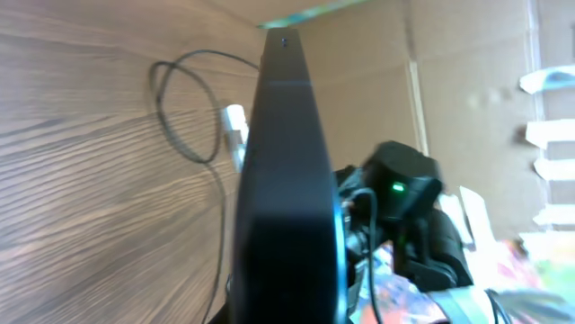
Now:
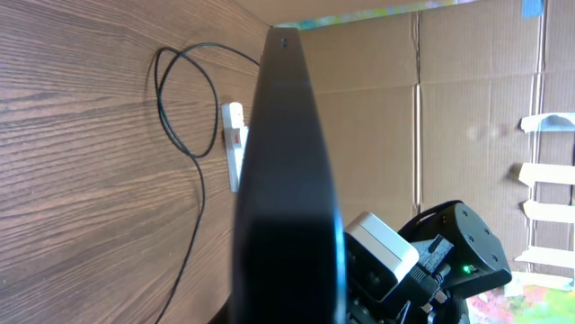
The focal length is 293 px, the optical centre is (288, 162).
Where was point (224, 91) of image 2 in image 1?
[221, 95]
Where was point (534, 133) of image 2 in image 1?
[538, 93]
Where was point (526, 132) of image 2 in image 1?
[530, 93]
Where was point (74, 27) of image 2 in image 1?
[70, 53]
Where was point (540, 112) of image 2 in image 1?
[538, 69]
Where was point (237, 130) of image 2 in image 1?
[238, 131]
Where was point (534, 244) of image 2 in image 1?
[551, 202]
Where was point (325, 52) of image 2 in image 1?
[316, 43]
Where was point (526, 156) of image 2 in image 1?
[533, 116]
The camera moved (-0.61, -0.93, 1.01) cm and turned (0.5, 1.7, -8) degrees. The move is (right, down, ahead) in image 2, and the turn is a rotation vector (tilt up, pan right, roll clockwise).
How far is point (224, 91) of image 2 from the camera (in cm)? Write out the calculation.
In image 1: (221, 95)
Lens distortion: small
Corrected for the turn = (221, 95) rotated by (-0.5, -1.7, 8) degrees = (222, 88)
Disparity in y = 88 - 91 = -3 px, too small to triangulate
Estimated depth ≈ 67.3 cm
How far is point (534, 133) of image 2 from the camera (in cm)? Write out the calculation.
In image 1: (538, 93)
Lens distortion: small
Corrected for the turn = (538, 93) rotated by (-0.5, -1.7, 8) degrees = (530, 131)
Disparity in x = 530 - 534 = -4 px, too small to triangulate
Estimated depth ≈ 82.2 cm
